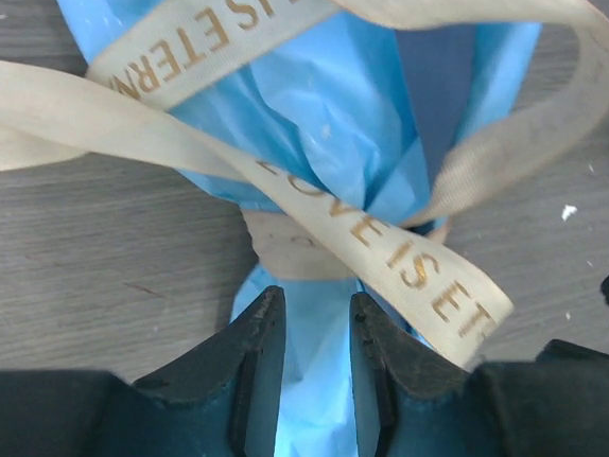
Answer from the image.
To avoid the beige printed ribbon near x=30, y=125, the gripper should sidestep right.
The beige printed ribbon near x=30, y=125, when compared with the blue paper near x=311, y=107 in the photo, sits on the left.
